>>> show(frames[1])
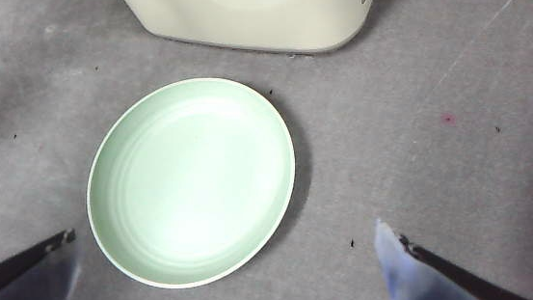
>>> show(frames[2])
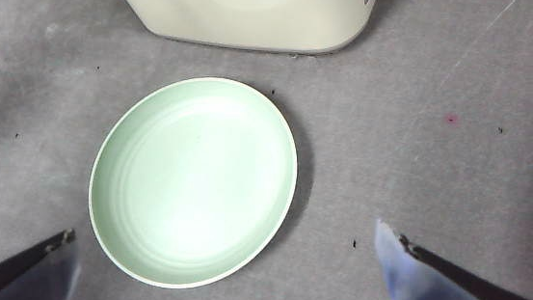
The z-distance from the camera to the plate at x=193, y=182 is 0.410 m.
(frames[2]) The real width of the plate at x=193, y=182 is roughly 0.198 m.
